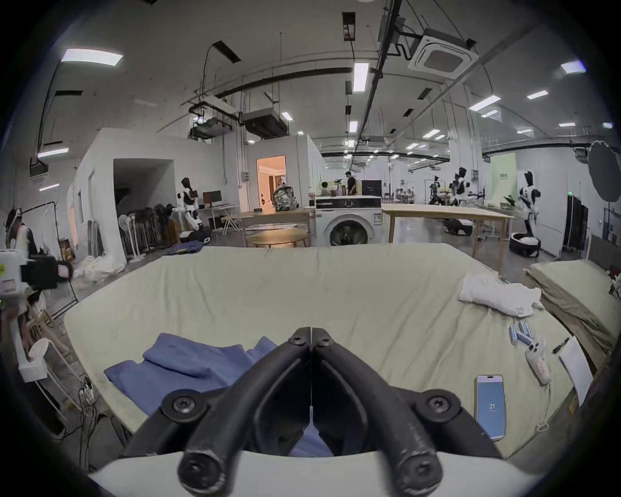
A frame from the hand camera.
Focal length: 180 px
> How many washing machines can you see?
I can see one washing machine.
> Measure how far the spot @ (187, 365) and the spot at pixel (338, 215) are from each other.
1.49 metres
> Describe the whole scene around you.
I'm facing a wide surface covered in pale green fabric, with a crumpled blue cloth by my black gripper and a phone, a white bundle and some small items on the right. Beyond it are a front-loading washing machine and wooden tables. The room is large and industrial-looking, with ceiling lights, exposed ducts and several black-and-white robots standing around.
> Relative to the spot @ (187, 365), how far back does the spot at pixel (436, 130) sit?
4.82 metres
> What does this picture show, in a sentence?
It shows a black gripper over a pale green covered surface with a blue cloth on it, in a large, brightly lit workspace.
